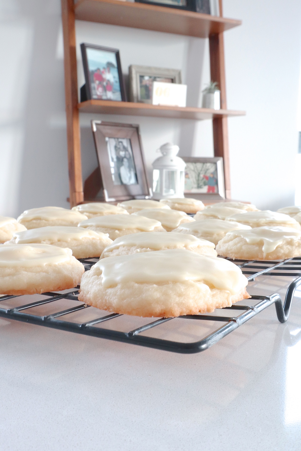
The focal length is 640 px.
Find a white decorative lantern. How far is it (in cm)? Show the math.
Pixel: (168, 173)
Opposite edges: (167, 198), (170, 142)
Span in pixels = √((170 - 167)² + (198 - 142)²) = 56 px
Real span ≈ 20.7 cm
Distance = focal length · real span / span in pixels = 640 · 20.7 / 56 = 236.6 cm
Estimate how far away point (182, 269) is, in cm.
118.1
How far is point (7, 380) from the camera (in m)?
1.121
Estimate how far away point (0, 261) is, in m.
1.235
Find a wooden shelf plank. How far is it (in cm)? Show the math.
Pixel: (153, 109)
Opposite edges: (77, 105), (242, 115)
Span in pixels = √((242 - 77)² + (115 - 105)²) = 165 px
Real span ≈ 60.8 cm
Distance = focal length · real span / span in pixels = 640 · 60.8 / 165 = 235.8 cm
